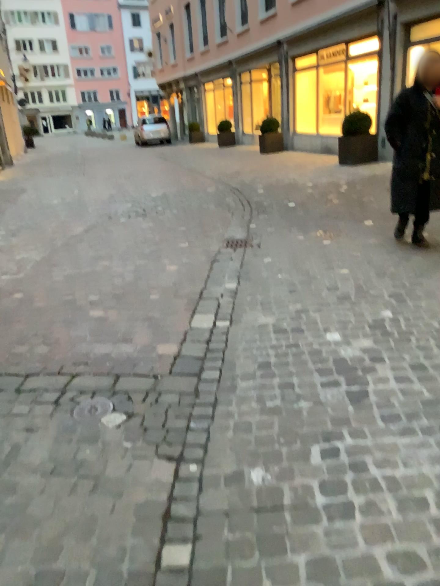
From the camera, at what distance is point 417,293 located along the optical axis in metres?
3.31

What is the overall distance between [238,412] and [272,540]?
2.36 ft

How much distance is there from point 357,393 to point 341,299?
3.80ft

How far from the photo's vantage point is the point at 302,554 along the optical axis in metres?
1.41

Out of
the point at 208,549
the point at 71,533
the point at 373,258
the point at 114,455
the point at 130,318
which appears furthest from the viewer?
the point at 373,258

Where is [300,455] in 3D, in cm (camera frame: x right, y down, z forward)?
(31, 64, 183)

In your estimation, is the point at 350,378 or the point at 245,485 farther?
the point at 350,378

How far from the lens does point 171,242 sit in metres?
4.91

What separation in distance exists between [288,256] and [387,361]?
1944mm

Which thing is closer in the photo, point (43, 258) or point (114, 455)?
point (114, 455)

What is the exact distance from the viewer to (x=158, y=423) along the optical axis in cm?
212

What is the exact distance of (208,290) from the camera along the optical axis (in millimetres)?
3625

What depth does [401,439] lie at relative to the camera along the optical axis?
6.01 feet

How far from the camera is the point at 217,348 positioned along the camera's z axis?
9.00 feet

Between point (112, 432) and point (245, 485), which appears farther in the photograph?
point (112, 432)

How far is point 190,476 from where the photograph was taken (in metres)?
1.80

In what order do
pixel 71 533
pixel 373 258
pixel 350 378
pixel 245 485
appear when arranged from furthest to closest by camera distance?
1. pixel 373 258
2. pixel 350 378
3. pixel 245 485
4. pixel 71 533

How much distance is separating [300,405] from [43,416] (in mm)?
1160

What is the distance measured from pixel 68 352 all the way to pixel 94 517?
1.32 meters

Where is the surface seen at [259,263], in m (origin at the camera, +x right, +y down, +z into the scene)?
(0.34, -0.20, 4.13)

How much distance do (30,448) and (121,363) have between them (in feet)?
2.42

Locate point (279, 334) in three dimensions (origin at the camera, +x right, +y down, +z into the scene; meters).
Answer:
(0.35, 0.28, 2.82)

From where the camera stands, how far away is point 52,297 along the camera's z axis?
3.69m
